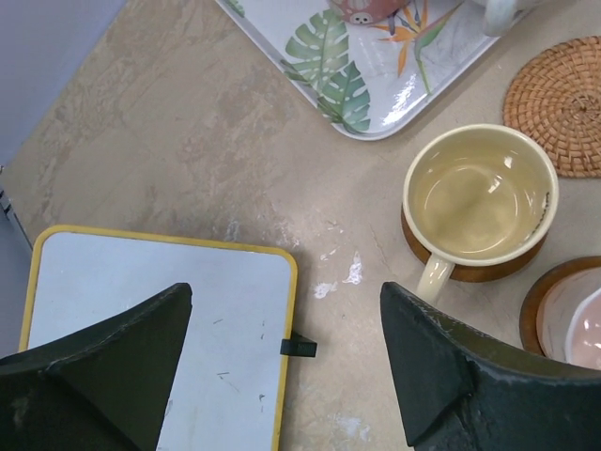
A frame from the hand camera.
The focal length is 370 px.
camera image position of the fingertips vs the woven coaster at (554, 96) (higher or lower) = lower
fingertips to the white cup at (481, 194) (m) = 0.203
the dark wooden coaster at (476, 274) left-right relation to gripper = right
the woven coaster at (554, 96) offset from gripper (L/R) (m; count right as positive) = 0.201
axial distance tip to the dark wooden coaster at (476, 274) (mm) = 82
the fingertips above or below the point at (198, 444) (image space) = above
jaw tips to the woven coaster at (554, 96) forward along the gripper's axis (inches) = 7.0
